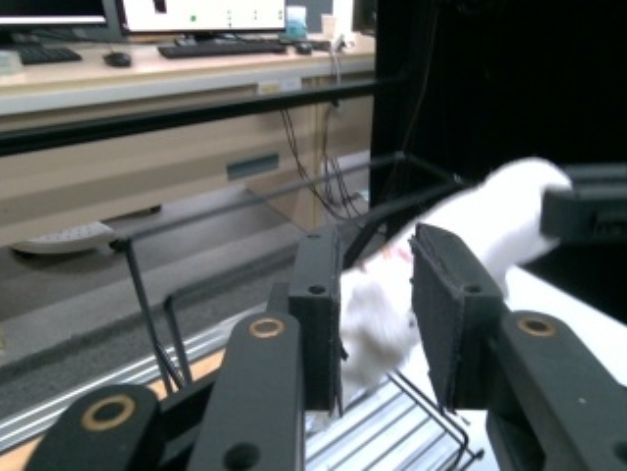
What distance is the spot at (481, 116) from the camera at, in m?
1.452

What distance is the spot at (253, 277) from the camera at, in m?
1.653

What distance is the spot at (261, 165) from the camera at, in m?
1.584

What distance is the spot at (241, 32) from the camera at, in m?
1.642

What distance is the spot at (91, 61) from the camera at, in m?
1.282

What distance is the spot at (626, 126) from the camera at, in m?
1.072

